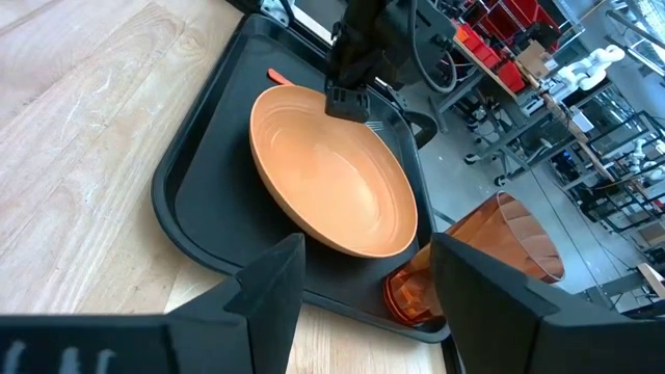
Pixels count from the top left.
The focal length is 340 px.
Comparing how far the surface at x=351, y=97 and the surface at x=144, y=92 are from the camera, the farther is the surface at x=351, y=97.
Between the surface at x=325, y=212 and the surface at x=523, y=113, the one closer to the camera is the surface at x=325, y=212.
As the crow flies, the surface at x=458, y=236 to the surface at x=266, y=298 is 266 mm.
